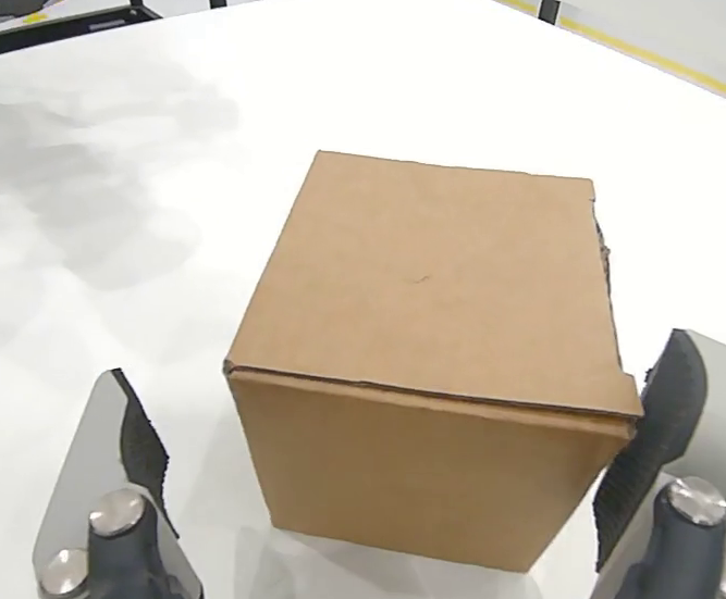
Prompt: Distance between the spot at (474, 311) and the spot at (216, 28) please
[m] Answer in a sentence.
Response: My estimate is 0.409 metres.

Prompt: Distance between the spot at (377, 128) and the spot at (123, 435) please
[m] Answer in a sentence.
Response: My estimate is 0.273 metres.

Prompt: Distance between the spot at (491, 401) and the spot at (419, 213) please
[m] Answer in a sentence.
Response: My estimate is 0.052 metres.

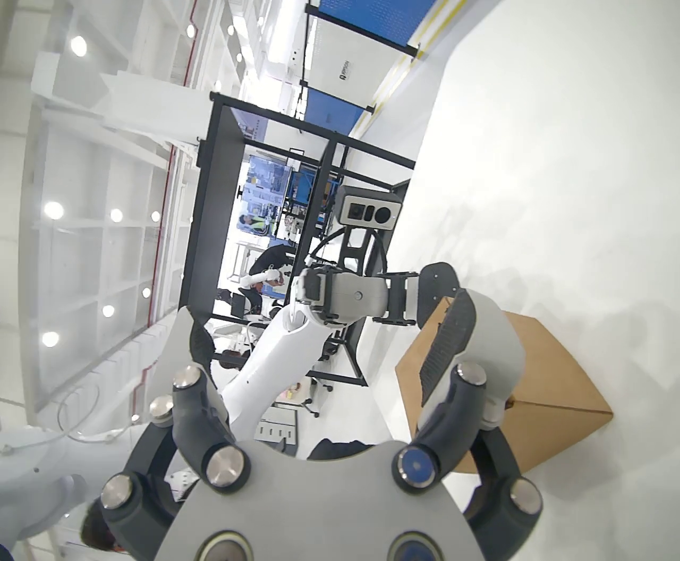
Prompt: Distance between the spot at (71, 214) and the spot at (192, 44) please
[m] Answer in a sentence.
Response: My estimate is 3.241 metres.

Prompt: Distance between the spot at (123, 42) and the spot at (124, 253) please
[m] Answer in a sentence.
Response: My estimate is 2.874 metres.

Prompt: Distance between the spot at (49, 356) and the spot at (588, 435) please
[m] Answer in a sentence.
Response: My estimate is 4.800 metres.

